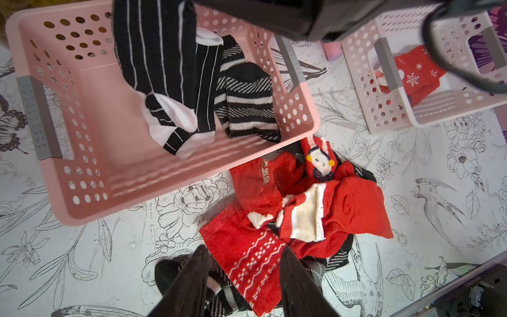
### Sliding the camera sideways to get the white basket at x=389, y=112 out of the shot quickest, which way should it move, right or left?
left

### If the white basket at x=389, y=112 were nudged away from the picture's centre line, which way would it travel, left or right?
right

